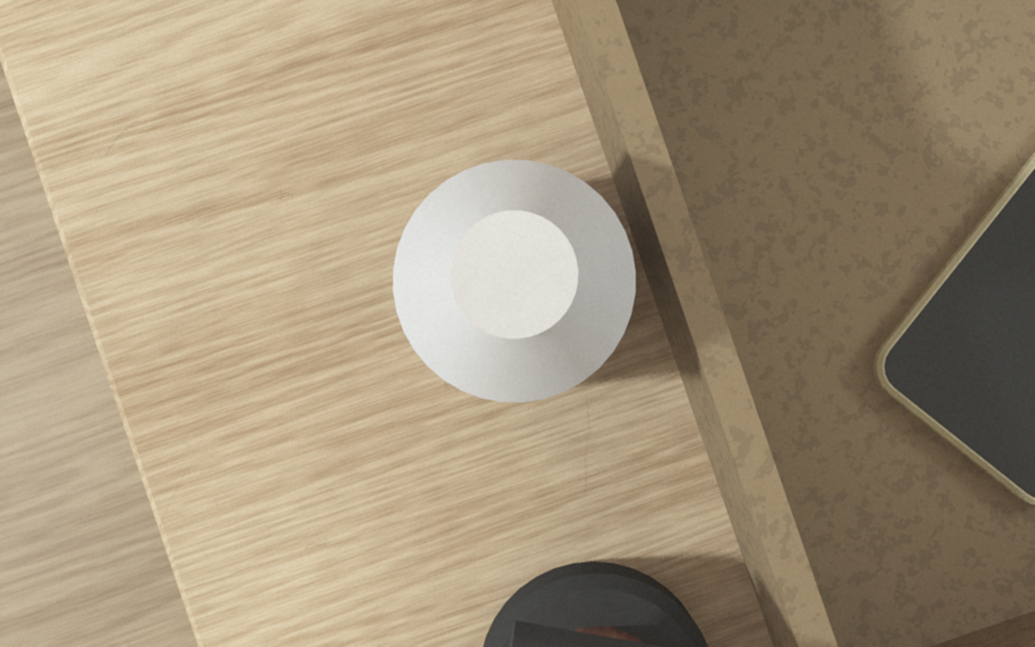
> The spot at pixel x=393, y=551 — depth (millimetres)? Answer in JSON.
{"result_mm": 528}
> Which would the camera see as farther away: the spot at pixel x=922, y=646 or the bottle at x=514, y=281? Answer in JSON.
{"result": "spot at pixel x=922, y=646"}
> The spot at pixel x=736, y=205 — depth (millimetres)? Answer in JSON.
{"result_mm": 527}
> Estimate the camera's range to the spot at pixel x=41, y=377. (Unit: millimetres) Answer in JSON.
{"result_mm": 1135}
> Give me the depth of the spot at pixel x=990, y=540. (Unit: millimetres) Answer in JSON.
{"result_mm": 526}
> What's the camera depth reading for the spot at pixel x=456, y=392 (millimetres)? Answer in JSON.
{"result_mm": 529}
> Need depth of the spot at pixel x=1030, y=353 from the camera. (Unit: millimetres) Answer in JSON.
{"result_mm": 518}
